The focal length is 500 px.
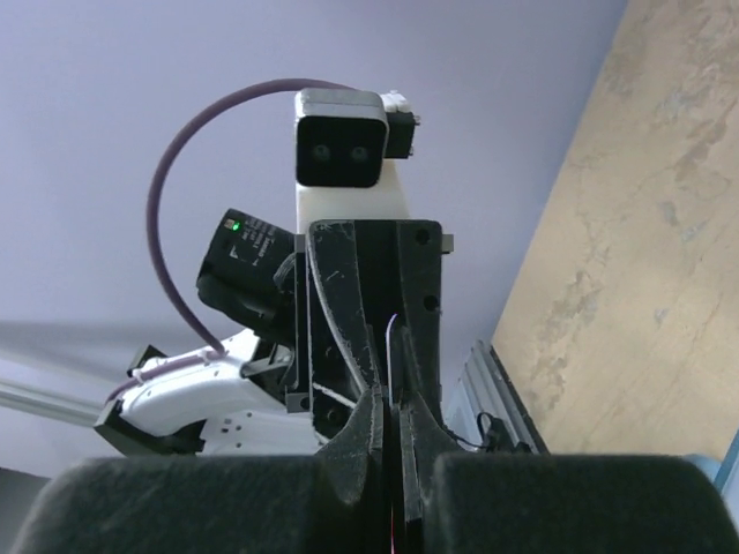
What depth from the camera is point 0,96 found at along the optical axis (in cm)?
71.6

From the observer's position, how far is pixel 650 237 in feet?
1.416

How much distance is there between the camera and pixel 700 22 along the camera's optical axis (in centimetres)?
45.0

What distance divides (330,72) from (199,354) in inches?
17.23

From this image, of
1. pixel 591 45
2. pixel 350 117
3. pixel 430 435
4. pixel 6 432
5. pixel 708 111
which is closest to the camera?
pixel 430 435

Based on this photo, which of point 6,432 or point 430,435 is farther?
point 6,432

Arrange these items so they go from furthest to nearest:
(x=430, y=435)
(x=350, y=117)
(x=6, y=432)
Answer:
(x=6, y=432) → (x=350, y=117) → (x=430, y=435)

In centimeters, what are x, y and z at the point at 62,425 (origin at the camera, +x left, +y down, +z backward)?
(52.6, 25.5, -88.3)

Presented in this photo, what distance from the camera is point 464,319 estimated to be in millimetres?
794

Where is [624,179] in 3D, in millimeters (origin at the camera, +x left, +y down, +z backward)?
(-267, -102, -508)

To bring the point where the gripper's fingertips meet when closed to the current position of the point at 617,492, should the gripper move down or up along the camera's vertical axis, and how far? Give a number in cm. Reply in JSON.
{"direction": "up", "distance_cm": 2.4}

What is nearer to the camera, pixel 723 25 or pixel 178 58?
pixel 723 25

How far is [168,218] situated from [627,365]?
64.6cm

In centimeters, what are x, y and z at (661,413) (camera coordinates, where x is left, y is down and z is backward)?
(-21.7, 10.2, -35.6)

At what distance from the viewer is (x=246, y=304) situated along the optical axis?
1.017 ft

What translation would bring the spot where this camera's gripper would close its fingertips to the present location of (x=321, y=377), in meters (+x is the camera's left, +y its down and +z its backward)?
(0.029, 0.010, -0.092)

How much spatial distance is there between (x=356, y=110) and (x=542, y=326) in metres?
0.454

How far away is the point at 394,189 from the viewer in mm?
258

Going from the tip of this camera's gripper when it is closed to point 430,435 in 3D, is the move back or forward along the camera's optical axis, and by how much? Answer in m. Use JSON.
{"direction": "back", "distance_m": 0.052}

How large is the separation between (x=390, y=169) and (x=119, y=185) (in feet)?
2.039

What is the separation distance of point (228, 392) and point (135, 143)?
47.8 centimetres

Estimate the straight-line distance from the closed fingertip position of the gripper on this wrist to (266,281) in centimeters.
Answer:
17.8

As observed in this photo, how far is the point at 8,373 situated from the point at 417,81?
80.2 centimetres

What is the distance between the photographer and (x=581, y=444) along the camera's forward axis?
44.7cm

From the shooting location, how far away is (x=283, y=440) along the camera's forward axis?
0.500m

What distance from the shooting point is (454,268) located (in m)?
0.768

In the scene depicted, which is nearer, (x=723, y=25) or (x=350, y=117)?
(x=350, y=117)
